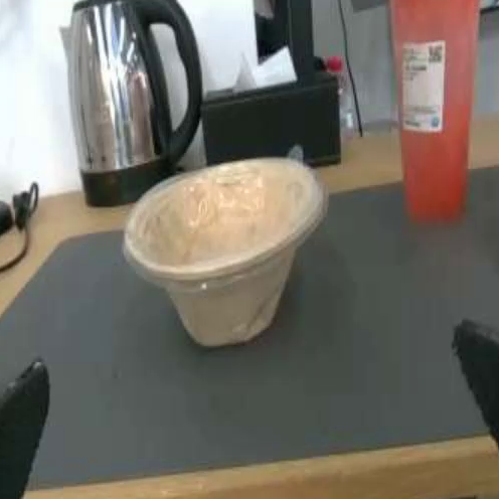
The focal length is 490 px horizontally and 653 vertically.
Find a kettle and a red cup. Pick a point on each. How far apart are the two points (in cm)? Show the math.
Kettle: at (129, 146), depth ≈ 76.0 cm
Red cup: at (435, 5), depth ≈ 41.7 cm
Gap across the image ≈ 31.7 cm
Depth gap = 76.0 - 41.7 = 34.3 cm
Distance = √(gap across the image² + depth gap²) = √(31.7² + 34.3²) = 46.7 cm
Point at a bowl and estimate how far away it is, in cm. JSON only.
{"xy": [216, 233], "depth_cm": 45.3}
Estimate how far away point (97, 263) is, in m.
0.568
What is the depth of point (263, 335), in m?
0.375
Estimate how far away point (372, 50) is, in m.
2.748
